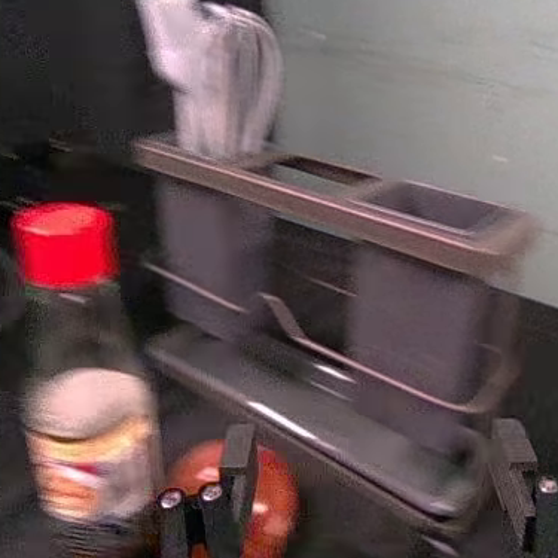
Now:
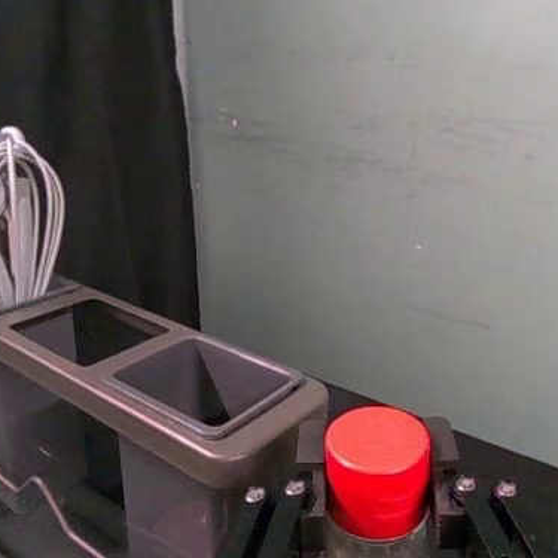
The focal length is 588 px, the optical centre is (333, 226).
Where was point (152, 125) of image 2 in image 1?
hidden
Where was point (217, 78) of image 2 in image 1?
out of view
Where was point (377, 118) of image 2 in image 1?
[464, 31]
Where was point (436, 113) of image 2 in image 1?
[526, 26]
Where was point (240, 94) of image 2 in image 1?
[324, 6]
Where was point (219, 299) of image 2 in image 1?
hidden
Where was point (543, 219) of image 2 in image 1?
out of view
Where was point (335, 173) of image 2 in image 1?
[418, 85]
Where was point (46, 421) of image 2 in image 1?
[248, 262]
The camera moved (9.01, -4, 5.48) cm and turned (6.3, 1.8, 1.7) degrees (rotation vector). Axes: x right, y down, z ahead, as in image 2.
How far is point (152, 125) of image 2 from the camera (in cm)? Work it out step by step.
In image 1: hidden, so can't triangulate
Depth ~ 92.1 cm
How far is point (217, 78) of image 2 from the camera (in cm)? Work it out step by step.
In image 1: out of view, so can't triangulate
Depth ~ 91.1 cm
